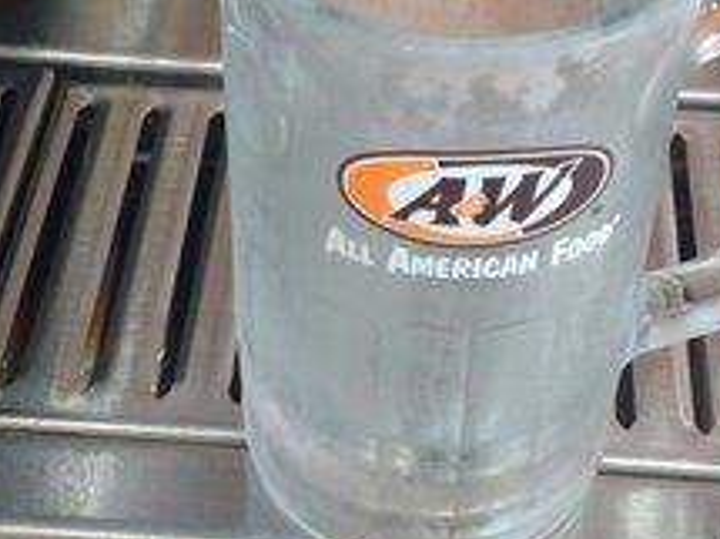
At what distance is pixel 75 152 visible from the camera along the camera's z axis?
483 mm

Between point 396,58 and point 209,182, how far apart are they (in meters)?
0.20

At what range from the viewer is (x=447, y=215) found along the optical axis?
0.30 m

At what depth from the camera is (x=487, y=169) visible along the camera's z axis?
0.29 meters

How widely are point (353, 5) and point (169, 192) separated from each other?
13cm

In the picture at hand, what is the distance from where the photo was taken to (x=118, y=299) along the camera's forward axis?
44 cm

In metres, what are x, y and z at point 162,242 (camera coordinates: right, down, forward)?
(-0.05, -0.01, 0.45)

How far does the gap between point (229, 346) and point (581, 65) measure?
0.56 feet

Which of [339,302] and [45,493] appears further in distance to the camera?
[45,493]

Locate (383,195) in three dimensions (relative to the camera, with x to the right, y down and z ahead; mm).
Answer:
(4, -13, 297)

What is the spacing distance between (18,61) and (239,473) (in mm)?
177

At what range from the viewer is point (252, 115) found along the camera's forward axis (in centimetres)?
32

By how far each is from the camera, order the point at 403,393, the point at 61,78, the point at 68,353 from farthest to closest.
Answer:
the point at 61,78
the point at 68,353
the point at 403,393

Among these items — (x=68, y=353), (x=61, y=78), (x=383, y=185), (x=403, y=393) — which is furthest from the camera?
(x=61, y=78)

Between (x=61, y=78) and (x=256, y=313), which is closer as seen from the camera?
(x=256, y=313)

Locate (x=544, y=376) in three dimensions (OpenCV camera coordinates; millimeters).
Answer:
(39, 23, 348)

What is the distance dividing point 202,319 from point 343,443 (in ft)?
0.27

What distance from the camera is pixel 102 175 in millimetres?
473

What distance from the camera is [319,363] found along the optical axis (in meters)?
0.35

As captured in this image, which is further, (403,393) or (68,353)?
(68,353)

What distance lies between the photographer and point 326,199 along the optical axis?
0.31 meters

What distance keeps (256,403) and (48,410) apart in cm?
6

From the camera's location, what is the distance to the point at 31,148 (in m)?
0.48
